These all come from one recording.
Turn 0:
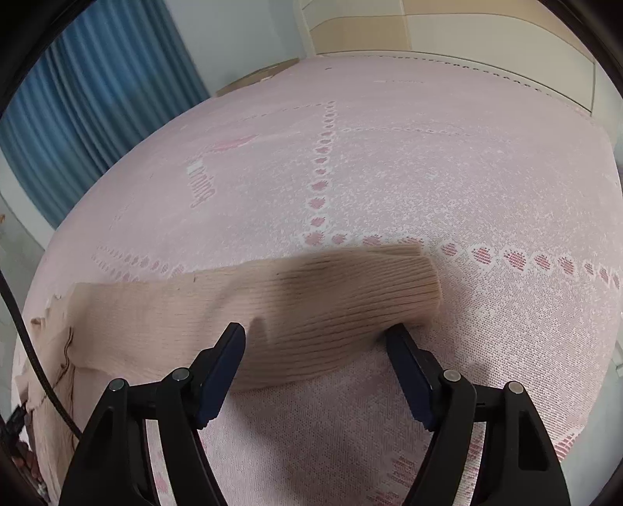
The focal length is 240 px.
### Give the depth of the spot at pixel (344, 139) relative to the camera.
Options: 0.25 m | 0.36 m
0.25 m

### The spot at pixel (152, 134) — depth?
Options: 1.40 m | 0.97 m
0.97 m

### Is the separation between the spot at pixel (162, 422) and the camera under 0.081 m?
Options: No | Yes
Yes

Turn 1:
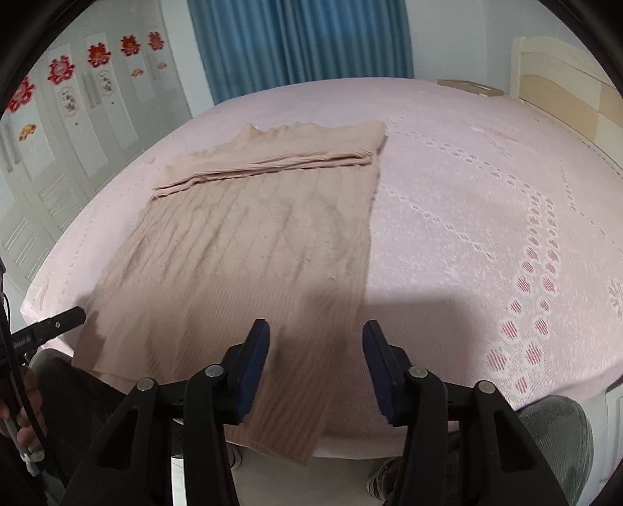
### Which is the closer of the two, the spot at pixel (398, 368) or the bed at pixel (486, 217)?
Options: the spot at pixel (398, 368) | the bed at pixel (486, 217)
the spot at pixel (398, 368)

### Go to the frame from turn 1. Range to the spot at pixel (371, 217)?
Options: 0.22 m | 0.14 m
0.22 m

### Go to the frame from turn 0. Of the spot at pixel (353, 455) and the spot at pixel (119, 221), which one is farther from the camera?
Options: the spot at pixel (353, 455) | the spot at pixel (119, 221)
the spot at pixel (119, 221)

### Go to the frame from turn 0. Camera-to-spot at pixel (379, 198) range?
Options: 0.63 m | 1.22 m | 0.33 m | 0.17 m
0.17 m

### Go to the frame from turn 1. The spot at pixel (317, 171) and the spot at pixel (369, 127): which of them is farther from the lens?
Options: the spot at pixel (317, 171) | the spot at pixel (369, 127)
the spot at pixel (369, 127)

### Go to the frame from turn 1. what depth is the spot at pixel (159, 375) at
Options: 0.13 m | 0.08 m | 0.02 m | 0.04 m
0.13 m

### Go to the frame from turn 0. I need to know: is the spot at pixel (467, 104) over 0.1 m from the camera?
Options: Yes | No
Yes

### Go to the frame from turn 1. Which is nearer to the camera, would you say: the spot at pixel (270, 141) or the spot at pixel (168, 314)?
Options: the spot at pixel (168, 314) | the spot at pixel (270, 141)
the spot at pixel (168, 314)

